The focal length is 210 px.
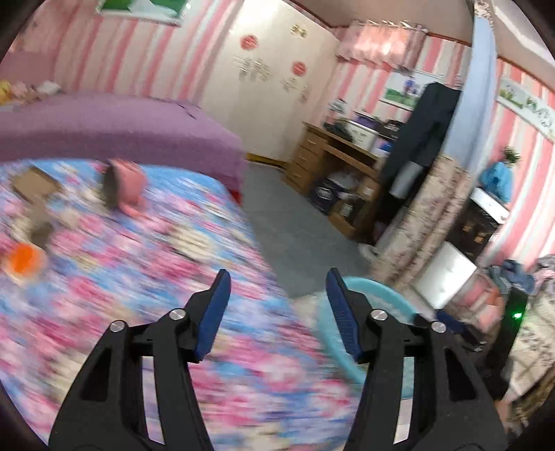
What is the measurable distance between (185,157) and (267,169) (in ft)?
5.904

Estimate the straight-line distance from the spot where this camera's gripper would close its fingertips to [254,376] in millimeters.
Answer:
122

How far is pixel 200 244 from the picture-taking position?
288mm

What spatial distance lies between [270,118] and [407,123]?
5.616 ft

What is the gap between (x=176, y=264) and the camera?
0.246 metres

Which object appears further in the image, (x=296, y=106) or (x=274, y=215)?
(x=296, y=106)

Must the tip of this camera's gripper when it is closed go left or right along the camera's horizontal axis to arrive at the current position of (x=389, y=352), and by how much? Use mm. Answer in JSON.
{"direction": "right", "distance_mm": 37}

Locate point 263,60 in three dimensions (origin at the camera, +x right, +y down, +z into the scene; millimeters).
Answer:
(-163, -1835, 1949)

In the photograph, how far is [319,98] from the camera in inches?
103.20

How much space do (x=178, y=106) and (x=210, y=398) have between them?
7.033 ft

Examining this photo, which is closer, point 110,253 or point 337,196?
point 110,253

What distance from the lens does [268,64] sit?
6.589ft

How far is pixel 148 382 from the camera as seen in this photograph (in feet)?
0.385

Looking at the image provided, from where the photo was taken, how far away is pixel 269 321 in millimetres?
228

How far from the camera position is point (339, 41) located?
2.167 metres

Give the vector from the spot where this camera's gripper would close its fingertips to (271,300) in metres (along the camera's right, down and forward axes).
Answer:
(-0.007, 0.066, 0.129)

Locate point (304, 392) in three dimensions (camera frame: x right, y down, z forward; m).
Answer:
(0.027, 0.174, 0.165)

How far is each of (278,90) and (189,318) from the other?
108.17 inches

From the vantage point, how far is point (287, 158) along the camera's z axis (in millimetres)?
2954

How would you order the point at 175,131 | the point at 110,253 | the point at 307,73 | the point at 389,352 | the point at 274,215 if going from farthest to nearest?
the point at 307,73, the point at 274,215, the point at 175,131, the point at 110,253, the point at 389,352

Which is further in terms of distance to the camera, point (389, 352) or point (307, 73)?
point (307, 73)

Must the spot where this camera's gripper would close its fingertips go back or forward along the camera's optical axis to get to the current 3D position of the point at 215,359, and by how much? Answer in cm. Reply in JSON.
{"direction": "forward", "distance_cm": 3.6}

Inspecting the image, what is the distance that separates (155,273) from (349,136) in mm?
2194

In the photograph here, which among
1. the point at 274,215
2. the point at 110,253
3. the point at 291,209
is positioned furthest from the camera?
the point at 291,209

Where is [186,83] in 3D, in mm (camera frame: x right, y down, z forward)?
(-1166, -1763, 2155)

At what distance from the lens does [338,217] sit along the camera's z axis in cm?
189.4

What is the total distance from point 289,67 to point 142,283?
2774mm
